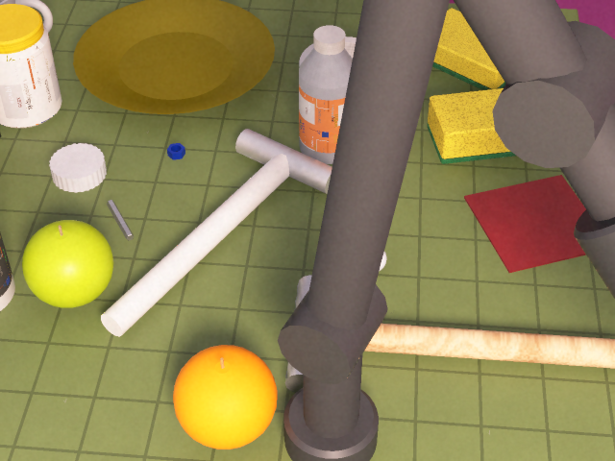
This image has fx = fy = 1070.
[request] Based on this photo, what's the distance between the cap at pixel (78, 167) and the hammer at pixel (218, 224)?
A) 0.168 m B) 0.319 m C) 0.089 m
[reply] A)
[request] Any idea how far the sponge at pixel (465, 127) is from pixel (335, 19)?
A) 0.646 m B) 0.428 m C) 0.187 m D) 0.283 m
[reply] D)
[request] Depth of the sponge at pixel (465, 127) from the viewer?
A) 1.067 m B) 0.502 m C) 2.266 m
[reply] A)
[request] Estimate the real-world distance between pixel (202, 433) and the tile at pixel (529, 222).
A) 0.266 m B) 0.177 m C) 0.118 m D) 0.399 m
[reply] D)
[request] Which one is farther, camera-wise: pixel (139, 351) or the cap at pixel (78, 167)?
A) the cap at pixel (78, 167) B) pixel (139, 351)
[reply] A)
